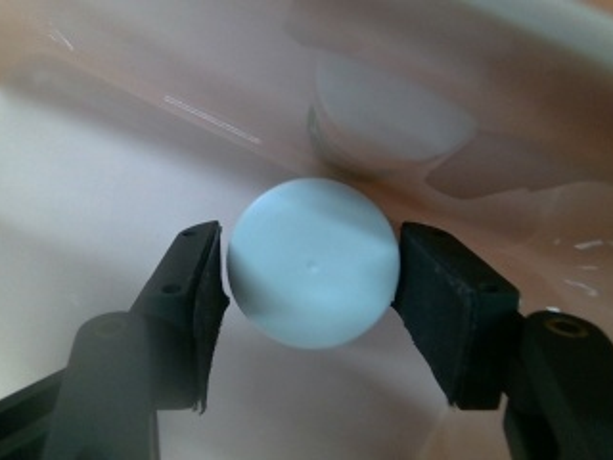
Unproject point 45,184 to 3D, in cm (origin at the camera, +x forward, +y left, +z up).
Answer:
(15.0, 9.9, 1.7)

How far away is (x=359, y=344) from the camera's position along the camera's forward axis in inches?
6.07

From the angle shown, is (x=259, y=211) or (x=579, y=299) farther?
(x=579, y=299)

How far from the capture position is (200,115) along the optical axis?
14.7cm

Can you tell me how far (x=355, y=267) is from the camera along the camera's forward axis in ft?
0.266

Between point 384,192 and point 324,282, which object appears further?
point 384,192

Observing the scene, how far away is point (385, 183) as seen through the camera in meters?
0.138

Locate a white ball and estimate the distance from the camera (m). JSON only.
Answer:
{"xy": [313, 275], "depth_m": 0.080}

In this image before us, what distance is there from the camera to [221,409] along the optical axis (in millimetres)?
156

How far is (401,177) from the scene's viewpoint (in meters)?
0.137

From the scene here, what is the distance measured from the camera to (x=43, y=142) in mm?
148

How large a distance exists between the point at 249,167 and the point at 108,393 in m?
0.106

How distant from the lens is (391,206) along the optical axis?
13.7 cm

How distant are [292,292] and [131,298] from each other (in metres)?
0.097

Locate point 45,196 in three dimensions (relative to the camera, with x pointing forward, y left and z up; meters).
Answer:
(0.150, 0.099, 0.013)

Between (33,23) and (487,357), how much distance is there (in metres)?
0.174

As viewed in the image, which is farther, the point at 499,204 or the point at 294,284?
the point at 499,204

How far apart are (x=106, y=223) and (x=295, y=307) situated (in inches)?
4.06
